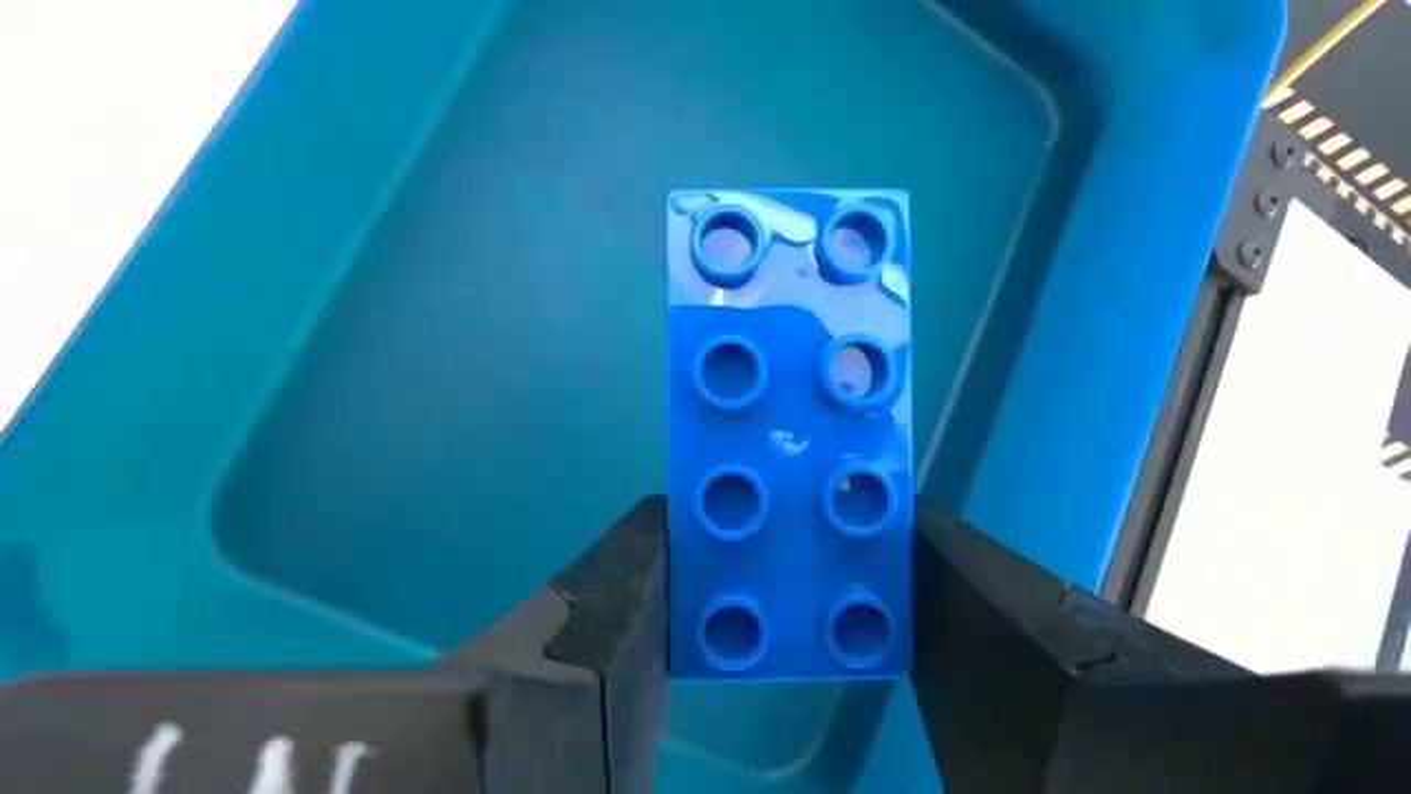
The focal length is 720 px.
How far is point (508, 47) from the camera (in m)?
0.17
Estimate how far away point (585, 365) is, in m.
0.17
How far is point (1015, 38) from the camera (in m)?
0.21
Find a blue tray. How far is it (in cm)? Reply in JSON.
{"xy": [336, 433], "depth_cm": 15.7}
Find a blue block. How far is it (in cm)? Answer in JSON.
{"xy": [785, 256], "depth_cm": 9.2}
